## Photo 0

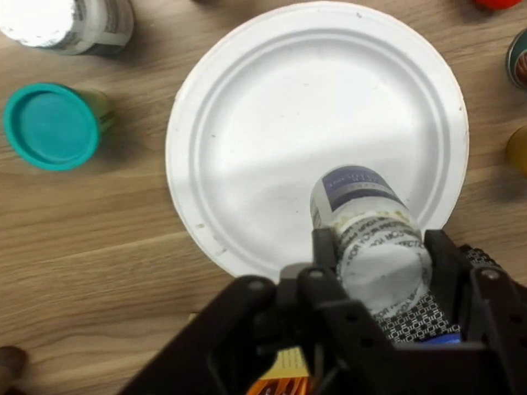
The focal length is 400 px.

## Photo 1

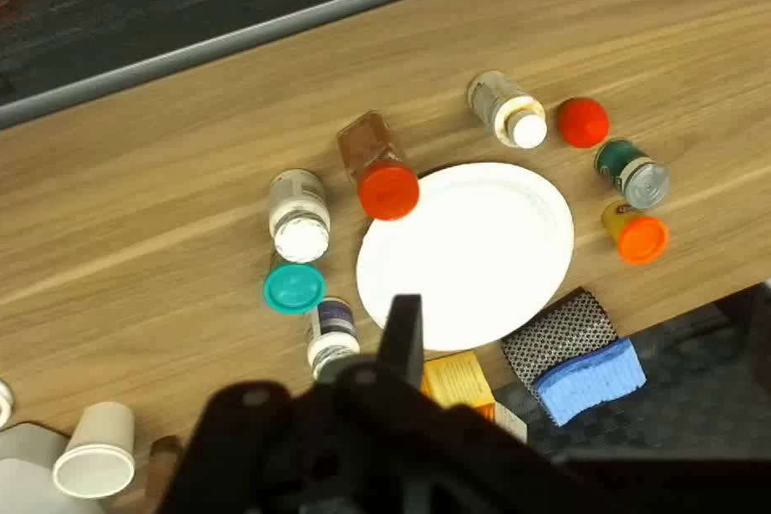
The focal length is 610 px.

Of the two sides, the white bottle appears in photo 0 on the left.
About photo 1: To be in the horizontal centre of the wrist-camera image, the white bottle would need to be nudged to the left.
